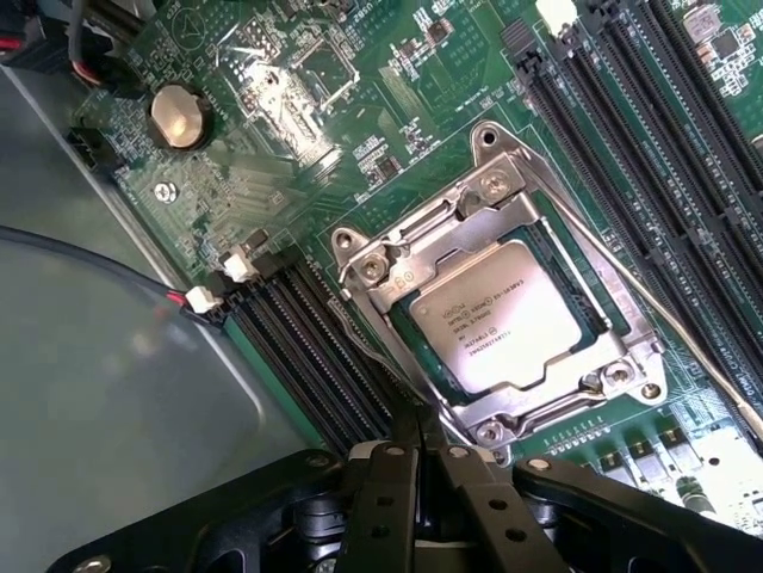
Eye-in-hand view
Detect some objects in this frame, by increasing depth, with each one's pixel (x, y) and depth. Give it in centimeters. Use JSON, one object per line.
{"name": "black RAM slot", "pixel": [667, 32], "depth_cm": 11.8}
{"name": "black cable", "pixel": [76, 20], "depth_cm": 13.1}
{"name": "silver screw", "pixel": [495, 185], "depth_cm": 13.7}
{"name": "black cable", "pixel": [43, 242], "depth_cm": 14.0}
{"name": "metal CPU socket bracket", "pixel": [469, 217], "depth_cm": 14.1}
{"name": "silver screw", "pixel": [618, 373], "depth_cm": 14.5}
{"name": "green motherboard", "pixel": [329, 116], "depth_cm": 15.0}
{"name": "silver screw", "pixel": [651, 390], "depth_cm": 15.0}
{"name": "silver screw", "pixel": [373, 266], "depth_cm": 15.5}
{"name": "silver screw", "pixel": [343, 240], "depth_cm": 16.2}
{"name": "silver screw", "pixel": [491, 432], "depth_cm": 16.2}
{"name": "silver screw", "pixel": [165, 192], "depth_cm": 17.2}
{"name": "black RAM slot", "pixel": [336, 435], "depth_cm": 18.2}

